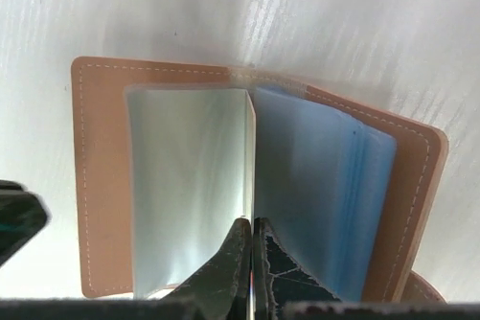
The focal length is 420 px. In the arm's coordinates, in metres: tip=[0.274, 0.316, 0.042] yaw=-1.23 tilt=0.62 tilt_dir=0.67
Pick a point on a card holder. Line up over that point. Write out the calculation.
Card holder: at (104, 77)
Where the gripper would land: (264, 205)
Gap right in the picture ≈ -0.071 m
Gap up in the picture ≈ 0.049 m
Picture right, in the arm's axes = (cos(yaw), sin(yaw)) = (cos(-1.23), sin(-1.23)) = (0.334, -0.942)
Picture up, in the arm's axes = (-sin(yaw), cos(yaw)) = (0.942, 0.334)
Move = gap right * picture right + gap up * picture up = -0.071 * (0.334, -0.942) + 0.049 * (0.942, 0.334) = (0.022, 0.083) m
New position = tip + move = (0.274, 0.316) + (0.022, 0.083) = (0.296, 0.399) m
Distance to move = sqrt(0.022^2 + 0.083^2) = 0.086 m
Lined up to begin with (within 0.02 m)? 0.086 >= 0.02, so no
